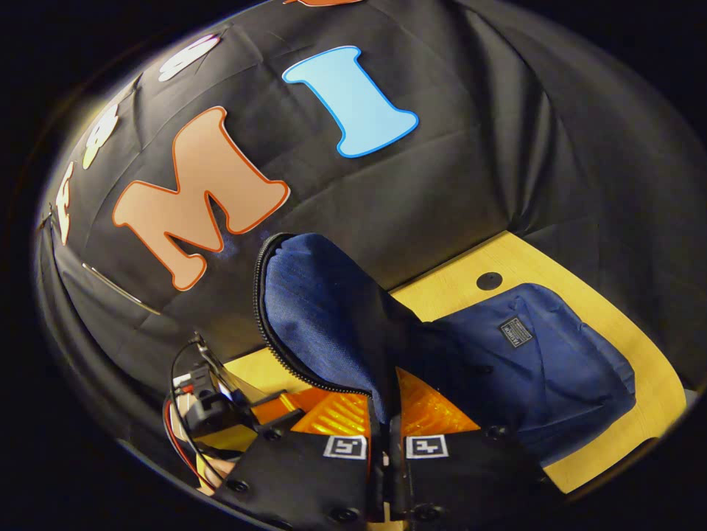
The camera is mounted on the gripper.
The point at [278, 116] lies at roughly 12.6 in from the camera.
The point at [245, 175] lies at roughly 14.2 in from the camera.
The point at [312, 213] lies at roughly 16.5 in from the camera.
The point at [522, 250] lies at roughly 15.5 in from the camera.
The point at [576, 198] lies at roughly 13.8 in from the camera.
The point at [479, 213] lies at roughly 17.3 in from the camera.
